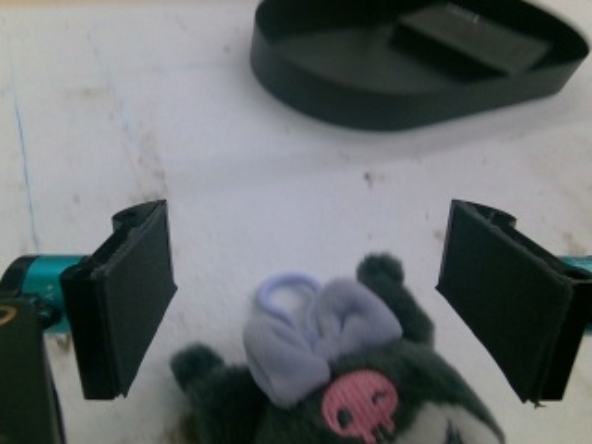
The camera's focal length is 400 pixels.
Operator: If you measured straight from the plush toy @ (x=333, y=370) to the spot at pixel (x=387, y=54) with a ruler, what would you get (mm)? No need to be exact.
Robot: 294 mm.
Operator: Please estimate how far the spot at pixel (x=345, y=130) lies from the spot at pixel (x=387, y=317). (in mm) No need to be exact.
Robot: 160 mm.
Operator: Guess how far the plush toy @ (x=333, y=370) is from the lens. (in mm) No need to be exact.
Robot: 113 mm.
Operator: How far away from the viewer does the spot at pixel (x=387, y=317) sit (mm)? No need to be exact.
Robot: 125 mm.
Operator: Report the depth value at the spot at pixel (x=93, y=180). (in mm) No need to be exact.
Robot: 196 mm.
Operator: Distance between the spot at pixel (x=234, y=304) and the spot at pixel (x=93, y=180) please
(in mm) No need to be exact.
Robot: 98 mm.
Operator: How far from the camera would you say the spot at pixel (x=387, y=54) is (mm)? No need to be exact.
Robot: 336 mm.
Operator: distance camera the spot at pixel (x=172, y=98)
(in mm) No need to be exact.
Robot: 250 mm.
